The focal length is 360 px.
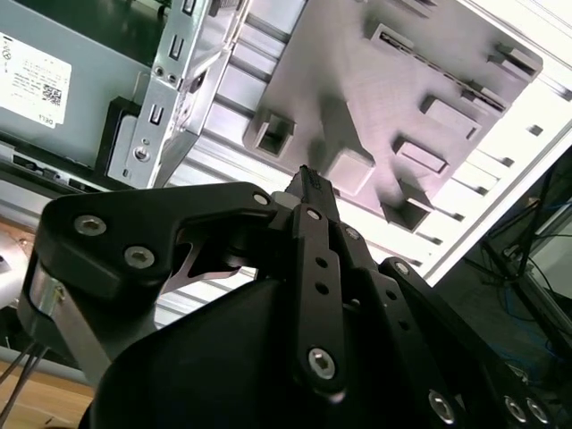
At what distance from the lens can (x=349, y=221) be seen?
42.7cm

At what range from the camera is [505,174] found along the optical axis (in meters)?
0.388

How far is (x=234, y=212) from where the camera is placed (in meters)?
0.106

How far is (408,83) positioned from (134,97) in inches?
9.80

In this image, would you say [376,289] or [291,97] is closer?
[376,289]

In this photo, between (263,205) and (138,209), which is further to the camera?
(263,205)

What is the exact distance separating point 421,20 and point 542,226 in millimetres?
1107

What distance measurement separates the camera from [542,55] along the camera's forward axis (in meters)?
0.321

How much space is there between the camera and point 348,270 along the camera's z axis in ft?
0.363

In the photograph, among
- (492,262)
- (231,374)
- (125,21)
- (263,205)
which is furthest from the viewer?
(492,262)

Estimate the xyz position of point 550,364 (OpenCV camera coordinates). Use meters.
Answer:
(1.359, 0.783, 1.795)

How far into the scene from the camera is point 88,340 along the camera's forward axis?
7.0 cm

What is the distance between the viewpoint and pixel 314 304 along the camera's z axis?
0.080 m

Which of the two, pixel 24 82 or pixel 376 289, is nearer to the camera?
pixel 376 289

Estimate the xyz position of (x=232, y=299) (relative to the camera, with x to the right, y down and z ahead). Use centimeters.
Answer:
(-1.2, 2.0, 8.0)

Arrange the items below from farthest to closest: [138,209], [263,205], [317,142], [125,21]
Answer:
[317,142] → [125,21] → [263,205] → [138,209]

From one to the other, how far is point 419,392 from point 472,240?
422 mm

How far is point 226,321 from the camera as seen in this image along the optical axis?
74 mm

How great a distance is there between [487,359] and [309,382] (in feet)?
0.192

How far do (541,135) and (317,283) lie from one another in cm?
38.8

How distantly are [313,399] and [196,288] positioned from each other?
1.485 feet

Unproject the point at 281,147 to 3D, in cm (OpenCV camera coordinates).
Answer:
(-0.4, -6.0, 33.7)

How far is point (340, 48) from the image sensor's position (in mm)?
321
